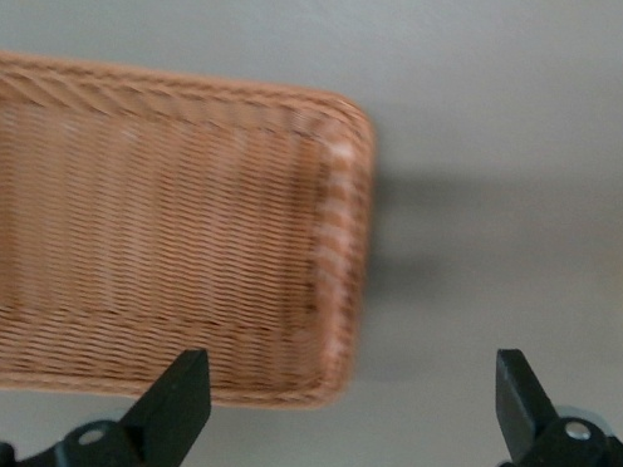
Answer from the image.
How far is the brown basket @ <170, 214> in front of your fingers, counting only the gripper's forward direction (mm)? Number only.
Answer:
236
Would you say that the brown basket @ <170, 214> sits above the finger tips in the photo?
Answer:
yes
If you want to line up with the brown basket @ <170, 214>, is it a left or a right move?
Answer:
left
